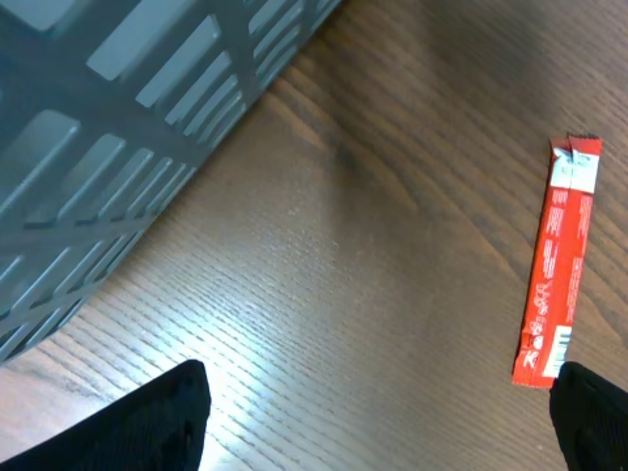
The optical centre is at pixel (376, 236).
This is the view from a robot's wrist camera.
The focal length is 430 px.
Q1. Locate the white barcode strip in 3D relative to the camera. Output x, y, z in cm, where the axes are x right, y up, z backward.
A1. (11.4, -5.9, -25.9)

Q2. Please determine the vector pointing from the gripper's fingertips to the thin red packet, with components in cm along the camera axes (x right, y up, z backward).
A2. (12.5, 8.6, -16.8)

